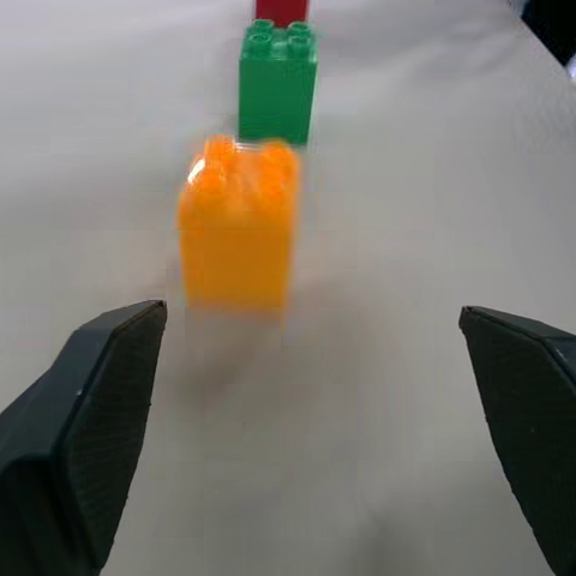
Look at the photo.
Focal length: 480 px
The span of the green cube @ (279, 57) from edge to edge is 3.3 centimetres.
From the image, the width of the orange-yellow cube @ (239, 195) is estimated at 3.3 centimetres.
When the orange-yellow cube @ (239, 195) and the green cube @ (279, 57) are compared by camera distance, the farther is the green cube.
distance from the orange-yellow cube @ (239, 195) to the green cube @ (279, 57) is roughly 10.1 centimetres
